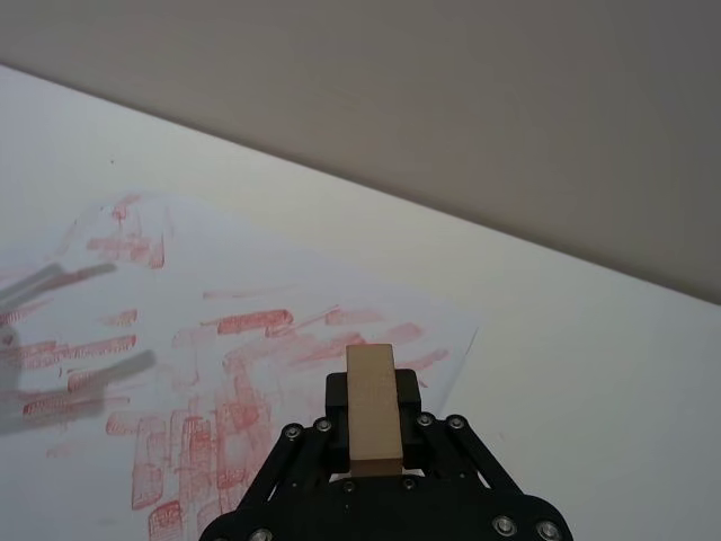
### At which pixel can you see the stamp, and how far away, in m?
(x=372, y=416), 0.143 m

